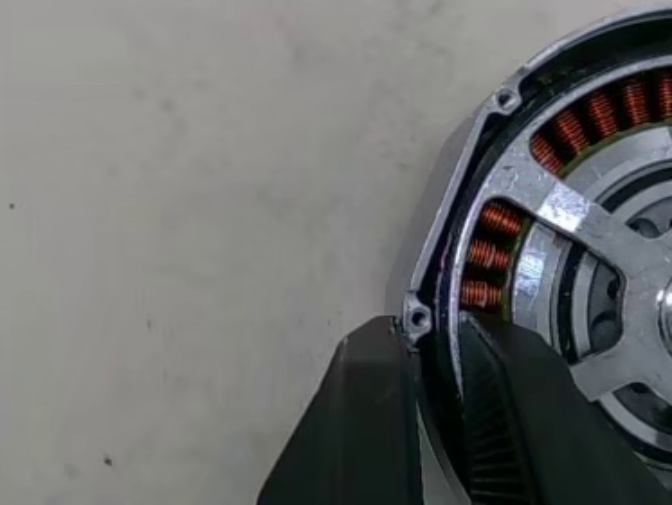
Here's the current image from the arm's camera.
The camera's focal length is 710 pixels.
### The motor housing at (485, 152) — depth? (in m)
0.11 m

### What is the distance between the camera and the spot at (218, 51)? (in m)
0.12 m

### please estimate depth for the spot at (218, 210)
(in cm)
12 cm

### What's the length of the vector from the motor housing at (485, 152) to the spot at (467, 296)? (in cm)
2 cm

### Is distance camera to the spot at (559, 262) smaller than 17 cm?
yes

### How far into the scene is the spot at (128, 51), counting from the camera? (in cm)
12 cm

